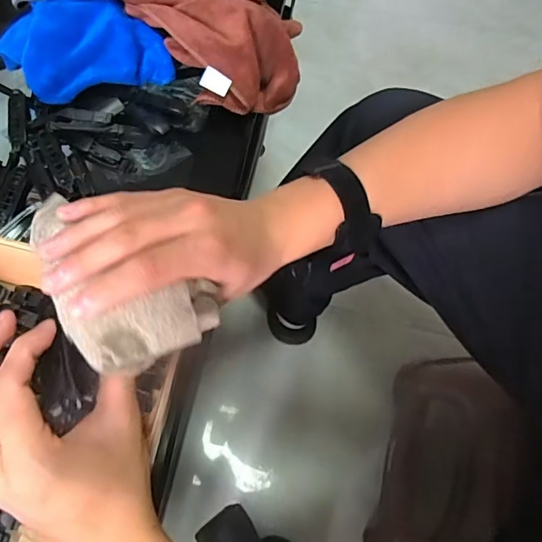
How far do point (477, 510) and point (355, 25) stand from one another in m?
1.07

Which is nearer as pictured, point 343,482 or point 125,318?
point 125,318

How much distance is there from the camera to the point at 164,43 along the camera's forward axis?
49.1 cm

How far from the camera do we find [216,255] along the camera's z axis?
10.38 inches

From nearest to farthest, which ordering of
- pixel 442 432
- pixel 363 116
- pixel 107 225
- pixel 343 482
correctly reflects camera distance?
pixel 107 225 → pixel 363 116 → pixel 442 432 → pixel 343 482

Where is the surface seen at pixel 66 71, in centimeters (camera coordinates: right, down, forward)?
(-23.0, -22.5, 46.7)

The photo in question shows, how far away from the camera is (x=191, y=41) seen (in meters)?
0.48

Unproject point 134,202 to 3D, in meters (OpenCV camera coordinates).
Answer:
(-0.086, -0.043, 0.277)

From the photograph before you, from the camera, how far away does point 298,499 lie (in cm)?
86.1

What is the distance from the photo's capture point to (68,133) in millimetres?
466

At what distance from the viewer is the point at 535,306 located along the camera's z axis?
449mm

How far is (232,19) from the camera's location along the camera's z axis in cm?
46.6

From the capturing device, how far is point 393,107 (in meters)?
0.46

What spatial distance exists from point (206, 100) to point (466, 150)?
0.28 meters

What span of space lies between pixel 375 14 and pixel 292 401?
98.6cm

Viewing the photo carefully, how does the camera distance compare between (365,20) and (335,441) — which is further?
(365,20)

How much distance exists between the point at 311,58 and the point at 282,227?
37.99 inches

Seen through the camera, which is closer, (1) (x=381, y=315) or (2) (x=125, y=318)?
(2) (x=125, y=318)

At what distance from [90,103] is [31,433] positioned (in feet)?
1.31

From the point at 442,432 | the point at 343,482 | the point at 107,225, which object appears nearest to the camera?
the point at 107,225

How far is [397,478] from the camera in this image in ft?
2.59

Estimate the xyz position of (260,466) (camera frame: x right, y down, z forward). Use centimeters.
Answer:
(-2.7, 33.0, 86.4)

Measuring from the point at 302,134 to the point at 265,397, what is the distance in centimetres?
57.0
